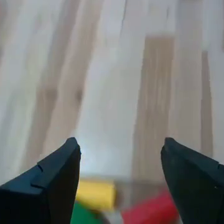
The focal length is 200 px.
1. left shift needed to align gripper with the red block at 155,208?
no
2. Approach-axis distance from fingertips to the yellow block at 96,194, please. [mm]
around 98 mm
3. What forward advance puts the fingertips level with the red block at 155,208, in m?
around 0.082 m
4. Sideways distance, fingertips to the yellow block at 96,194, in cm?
left: 1.6 cm
